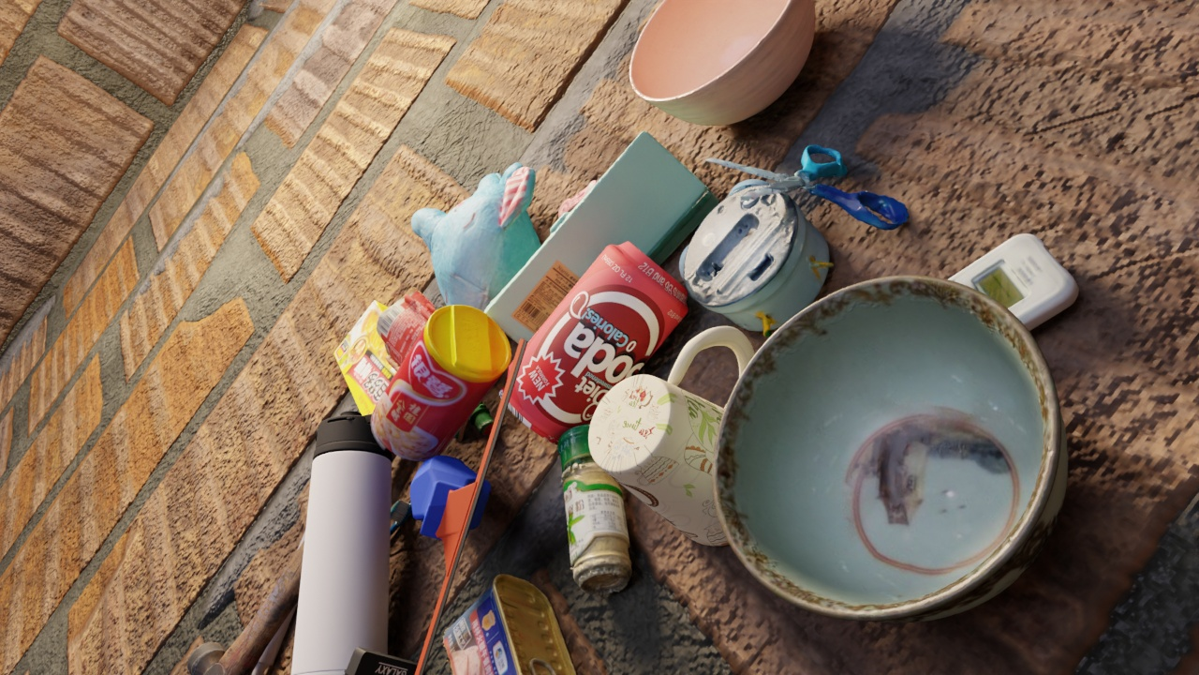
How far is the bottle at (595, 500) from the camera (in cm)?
56.7
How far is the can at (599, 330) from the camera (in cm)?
61.6
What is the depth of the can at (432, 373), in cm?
65.9
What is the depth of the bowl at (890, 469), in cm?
40.5
